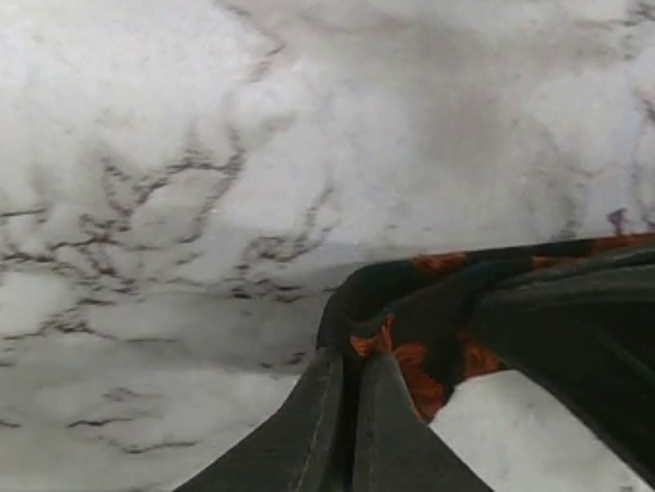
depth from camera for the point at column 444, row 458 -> I'd estimate 0.089 m.
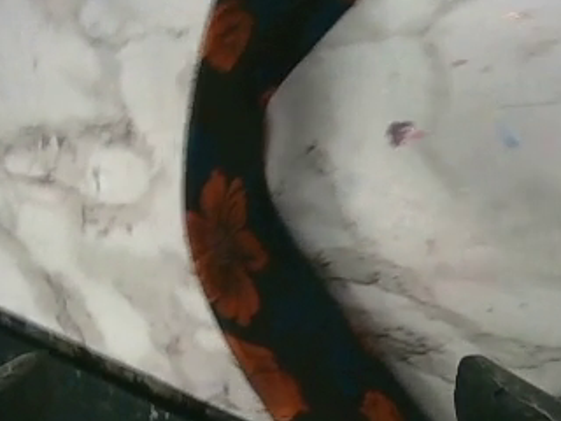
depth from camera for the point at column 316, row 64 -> I'd estimate 0.251 m.
